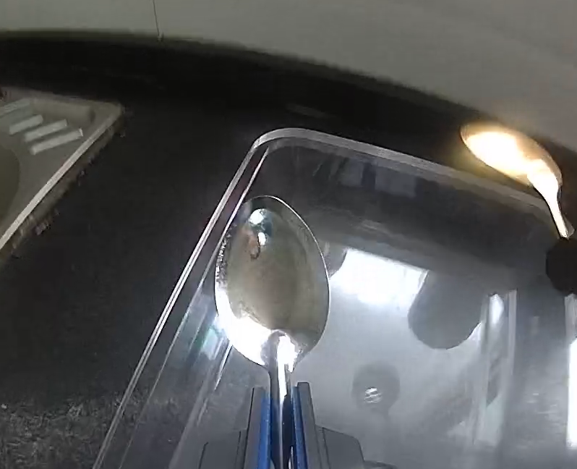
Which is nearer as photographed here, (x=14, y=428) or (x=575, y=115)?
(x=14, y=428)

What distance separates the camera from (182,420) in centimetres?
19.9

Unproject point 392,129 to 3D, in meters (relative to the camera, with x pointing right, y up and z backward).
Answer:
(0.084, 0.086, -0.346)

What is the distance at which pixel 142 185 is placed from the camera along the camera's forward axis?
304 mm

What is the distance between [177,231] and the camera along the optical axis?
279 millimetres

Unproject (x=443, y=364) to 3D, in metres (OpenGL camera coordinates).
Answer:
(0.086, -0.069, -0.226)

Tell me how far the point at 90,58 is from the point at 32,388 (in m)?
0.334

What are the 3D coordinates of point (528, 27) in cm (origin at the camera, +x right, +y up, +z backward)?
(16.5, 14.8, -25.2)

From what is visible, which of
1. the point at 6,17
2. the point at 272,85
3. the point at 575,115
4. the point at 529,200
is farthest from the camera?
the point at 6,17

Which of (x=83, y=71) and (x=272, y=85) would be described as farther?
(x=83, y=71)

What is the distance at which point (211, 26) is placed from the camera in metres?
0.348

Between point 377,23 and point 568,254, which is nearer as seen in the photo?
point 568,254

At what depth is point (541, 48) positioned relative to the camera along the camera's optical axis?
10.14 inches

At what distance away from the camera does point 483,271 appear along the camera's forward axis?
263 mm

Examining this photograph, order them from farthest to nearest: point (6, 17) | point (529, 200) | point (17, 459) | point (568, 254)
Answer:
point (6, 17)
point (529, 200)
point (17, 459)
point (568, 254)

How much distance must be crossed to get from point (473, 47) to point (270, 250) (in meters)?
0.245

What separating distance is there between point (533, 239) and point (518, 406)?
0.105m

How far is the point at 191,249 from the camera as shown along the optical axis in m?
0.270

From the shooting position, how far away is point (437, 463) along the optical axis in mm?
191

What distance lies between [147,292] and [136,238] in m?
0.042

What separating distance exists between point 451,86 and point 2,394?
367mm

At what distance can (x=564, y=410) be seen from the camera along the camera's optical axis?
21.2 cm

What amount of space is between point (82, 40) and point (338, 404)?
406mm
